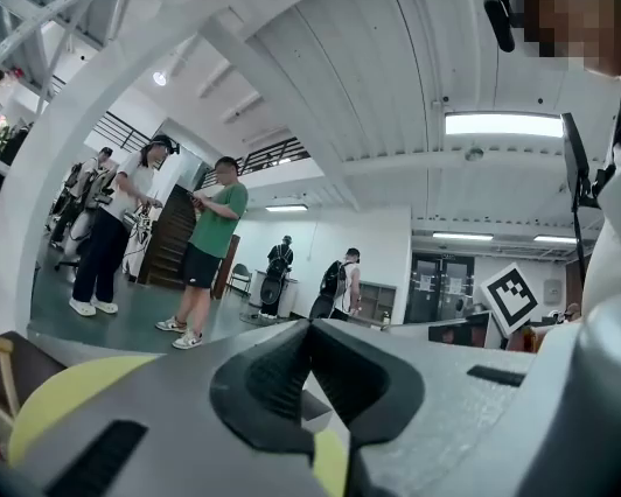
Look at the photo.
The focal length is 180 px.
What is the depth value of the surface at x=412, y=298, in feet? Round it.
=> Approximately 16 feet
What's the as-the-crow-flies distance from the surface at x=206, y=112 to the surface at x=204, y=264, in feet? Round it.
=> Approximately 25 feet
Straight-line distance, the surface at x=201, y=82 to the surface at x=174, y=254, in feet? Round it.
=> Approximately 21 feet
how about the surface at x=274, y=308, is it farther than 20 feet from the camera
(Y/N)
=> N
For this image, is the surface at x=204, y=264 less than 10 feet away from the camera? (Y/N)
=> Y
